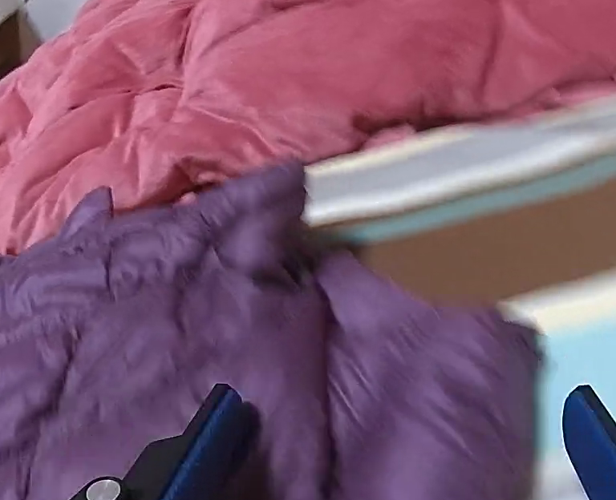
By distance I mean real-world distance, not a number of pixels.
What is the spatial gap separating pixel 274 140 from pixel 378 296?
0.229 meters

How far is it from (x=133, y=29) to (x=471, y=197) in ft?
1.935

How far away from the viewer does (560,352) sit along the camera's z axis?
0.474ft

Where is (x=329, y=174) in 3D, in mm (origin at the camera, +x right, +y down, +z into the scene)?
(11, -40, 260)

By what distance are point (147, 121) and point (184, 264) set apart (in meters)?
0.359

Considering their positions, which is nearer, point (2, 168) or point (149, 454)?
point (149, 454)

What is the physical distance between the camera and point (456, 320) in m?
0.144

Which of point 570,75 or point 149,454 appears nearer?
point 149,454

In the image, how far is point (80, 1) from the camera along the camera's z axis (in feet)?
6.247

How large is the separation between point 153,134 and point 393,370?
34.8 centimetres

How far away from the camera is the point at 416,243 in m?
0.199

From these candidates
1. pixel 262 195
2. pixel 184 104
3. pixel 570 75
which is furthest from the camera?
pixel 184 104

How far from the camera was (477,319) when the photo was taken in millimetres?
143

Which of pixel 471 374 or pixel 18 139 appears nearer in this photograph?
pixel 471 374

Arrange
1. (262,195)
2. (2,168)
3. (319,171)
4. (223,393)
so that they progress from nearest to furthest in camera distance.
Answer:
(223,393) < (262,195) < (319,171) < (2,168)

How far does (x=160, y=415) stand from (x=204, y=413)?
3.7cm

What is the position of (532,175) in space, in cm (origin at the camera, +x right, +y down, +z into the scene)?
(9.7, -3.4, 19.8)

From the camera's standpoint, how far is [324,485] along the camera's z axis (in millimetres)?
118

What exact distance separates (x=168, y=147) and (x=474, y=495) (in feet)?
1.173

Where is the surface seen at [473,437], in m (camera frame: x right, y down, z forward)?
(0.042, 0.049, 0.118)

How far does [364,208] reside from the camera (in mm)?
222

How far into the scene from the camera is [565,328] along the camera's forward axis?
14.9cm

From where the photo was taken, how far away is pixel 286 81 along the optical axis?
0.384 metres
